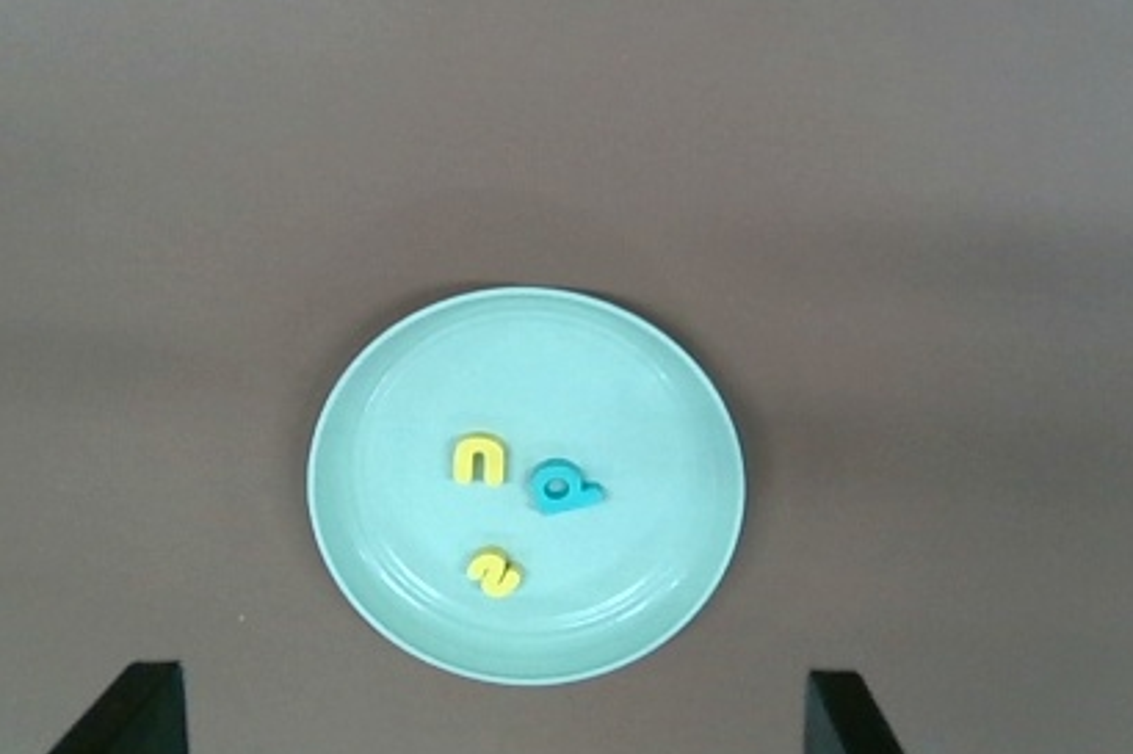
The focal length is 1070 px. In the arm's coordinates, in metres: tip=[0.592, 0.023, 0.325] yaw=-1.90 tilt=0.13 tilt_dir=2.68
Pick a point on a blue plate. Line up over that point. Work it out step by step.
Blue plate: at (584, 390)
Where the gripper would land: (556, 260)
Offset right in the picture: about 0.012 m
Offset up in the picture: about -0.061 m
Picture right, in the arm's axes = (cos(yaw), sin(yaw)) = (cos(-1.90), sin(-1.90)) = (-0.323, -0.946)
Picture up, in the arm's axes = (-sin(yaw), cos(yaw)) = (0.946, -0.323)
Move = offset right * picture right + offset up * picture up = 0.012 * (-0.323, -0.946) + (-0.061) * (0.946, -0.323) = (-0.062, 0.008) m
Target = tip + move = (0.592, 0.023) + (-0.062, 0.008) = (0.530, 0.031) m
Distance to move = sqrt((-0.062)^2 + 0.008^2) = 0.063 m
Lined up already (within 0.02 m)? 0.063 >= 0.02, so no
